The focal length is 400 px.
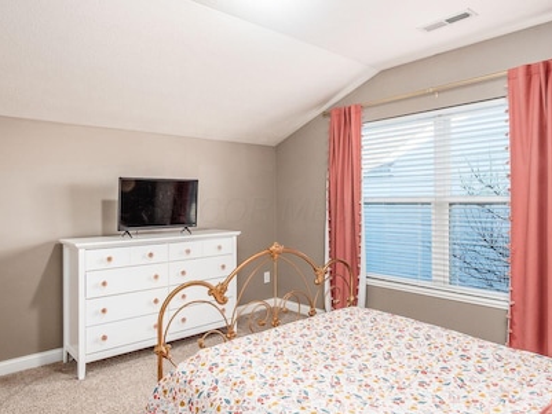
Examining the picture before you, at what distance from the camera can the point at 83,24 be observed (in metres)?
2.28

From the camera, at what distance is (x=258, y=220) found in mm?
4537

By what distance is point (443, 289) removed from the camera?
3321 mm

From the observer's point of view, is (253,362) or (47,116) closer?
(253,362)

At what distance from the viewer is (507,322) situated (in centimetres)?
294

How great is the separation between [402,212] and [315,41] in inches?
65.0

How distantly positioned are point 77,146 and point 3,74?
81cm

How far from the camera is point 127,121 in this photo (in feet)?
11.1

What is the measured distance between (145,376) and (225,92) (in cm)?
232

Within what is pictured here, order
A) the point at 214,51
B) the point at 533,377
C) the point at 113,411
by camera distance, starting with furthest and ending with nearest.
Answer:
the point at 214,51
the point at 113,411
the point at 533,377

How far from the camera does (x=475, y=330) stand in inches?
122

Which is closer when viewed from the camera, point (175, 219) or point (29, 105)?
point (29, 105)

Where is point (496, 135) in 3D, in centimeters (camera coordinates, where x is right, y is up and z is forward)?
(162, 53, 303)

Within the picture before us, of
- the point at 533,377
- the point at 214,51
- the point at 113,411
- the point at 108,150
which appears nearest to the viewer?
the point at 533,377

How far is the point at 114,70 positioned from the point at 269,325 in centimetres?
268

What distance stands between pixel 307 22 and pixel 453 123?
1459mm

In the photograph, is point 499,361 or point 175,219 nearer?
point 499,361

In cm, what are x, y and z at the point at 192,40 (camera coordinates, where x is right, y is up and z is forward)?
(-57, 111, 265)

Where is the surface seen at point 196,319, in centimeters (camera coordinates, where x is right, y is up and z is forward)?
(-72, -100, 353)

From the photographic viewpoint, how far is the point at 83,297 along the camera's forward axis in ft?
9.21

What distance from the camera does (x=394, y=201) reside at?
12.0ft

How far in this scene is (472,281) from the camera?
3.20 m

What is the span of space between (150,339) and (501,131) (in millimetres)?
3119
